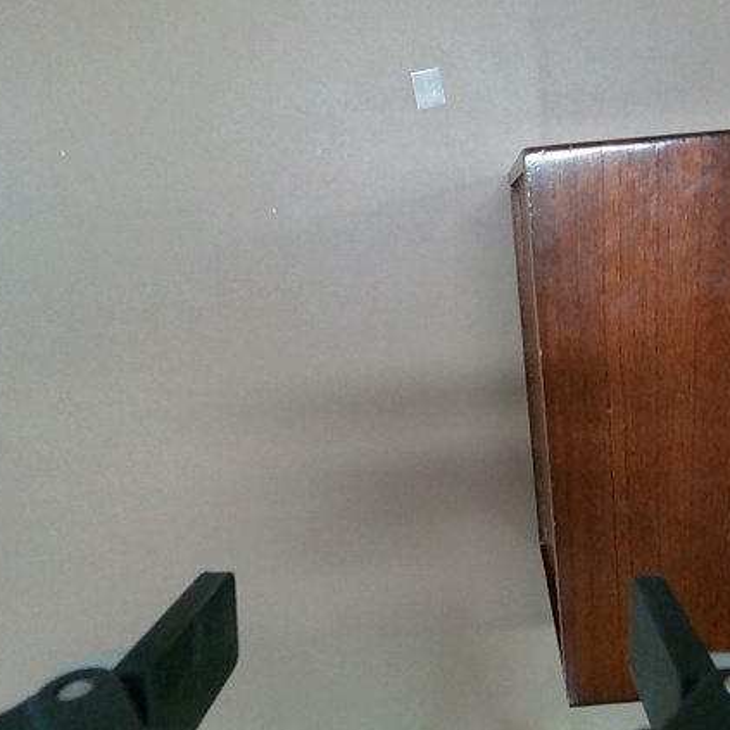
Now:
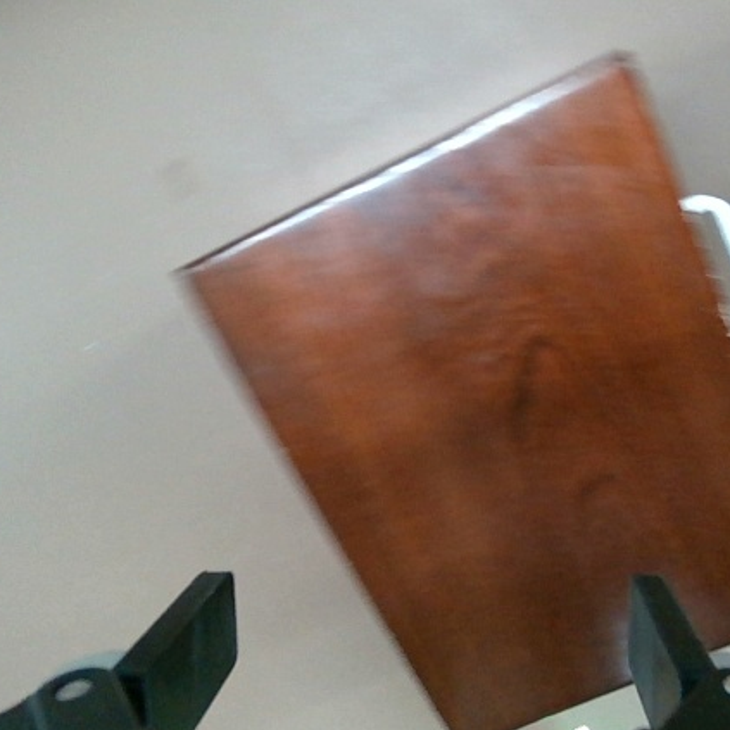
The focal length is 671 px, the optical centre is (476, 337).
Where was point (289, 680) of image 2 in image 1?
[319, 611]
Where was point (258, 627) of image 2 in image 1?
[313, 546]
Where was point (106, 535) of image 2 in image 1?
[203, 402]
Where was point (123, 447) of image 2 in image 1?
[260, 321]
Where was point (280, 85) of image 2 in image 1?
[558, 40]
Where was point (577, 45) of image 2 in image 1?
out of view
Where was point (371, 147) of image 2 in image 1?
[616, 127]
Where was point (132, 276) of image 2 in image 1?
[344, 161]
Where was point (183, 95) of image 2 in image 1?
[467, 15]
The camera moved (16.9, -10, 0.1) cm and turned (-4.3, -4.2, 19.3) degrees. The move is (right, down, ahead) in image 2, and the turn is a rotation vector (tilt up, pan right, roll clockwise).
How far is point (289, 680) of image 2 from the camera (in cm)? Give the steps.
Match in image 1: (319, 611)
Lens distortion: small
With the camera's turn undone = (319, 611) rotated by (4.3, 4.2, -19.3) degrees = (460, 579)
Parallax in x = 460 - 289 = 171 px
Pixels from centre = 460 - 476 = -16 px
Depth = (focal length * move right - pixels from centre * move ahead) / parallax = (671 * 16.9 - (-16) * 0.1) / 171 = (11339.9 - (-1.6)) / 171 = 11341.5 / 171 = 66.3 cm
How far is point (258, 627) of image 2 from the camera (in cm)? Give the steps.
Match in image 1: (313, 546)
Lens distortion: small
With the camera's turn undone = (313, 546) rotated by (4.3, 4.2, -19.3) degrees = (433, 523)
Parallax in x = 433 - 258 = 175 px
Pixels from centre = 433 - 476 = -43 px
Depth = (focal length * move right - pixels from centre * move ahead) / parallax = (671 * 16.9 - (-43) * 0.1) / 175 = (11339.9 - (-4.3)) / 175 = 11344.2 / 175 = 64.8 cm
